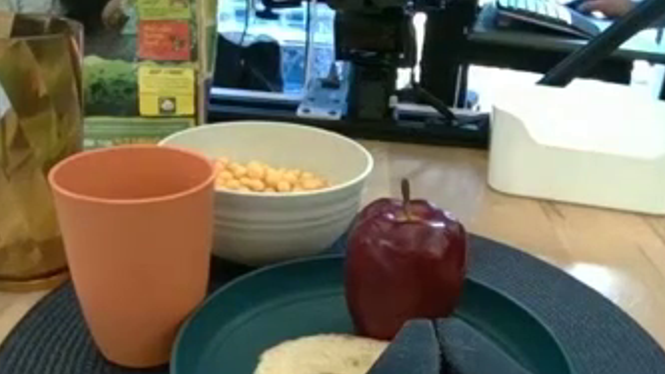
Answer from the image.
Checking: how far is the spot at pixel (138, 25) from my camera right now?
~590 mm

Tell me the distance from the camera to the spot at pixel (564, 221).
~573 mm

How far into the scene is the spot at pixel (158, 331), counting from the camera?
~334 mm

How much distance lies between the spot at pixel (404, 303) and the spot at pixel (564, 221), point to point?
~298 mm

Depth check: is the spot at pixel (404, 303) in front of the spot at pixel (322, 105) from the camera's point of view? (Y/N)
Y

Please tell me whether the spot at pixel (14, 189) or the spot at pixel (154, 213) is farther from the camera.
the spot at pixel (14, 189)

